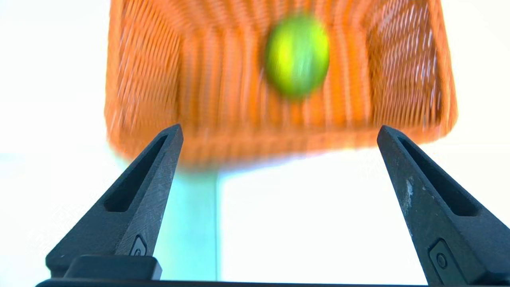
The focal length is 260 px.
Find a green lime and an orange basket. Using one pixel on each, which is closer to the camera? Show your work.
Green lime: pixel (298, 41), depth ~ 27.2 cm
Orange basket: pixel (186, 80), depth ~ 31.2 cm
Compare the depths: 27.2 < 31.2
Closer to the camera: green lime
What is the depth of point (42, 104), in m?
0.323
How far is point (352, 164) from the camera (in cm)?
29.0
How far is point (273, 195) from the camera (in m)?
0.289
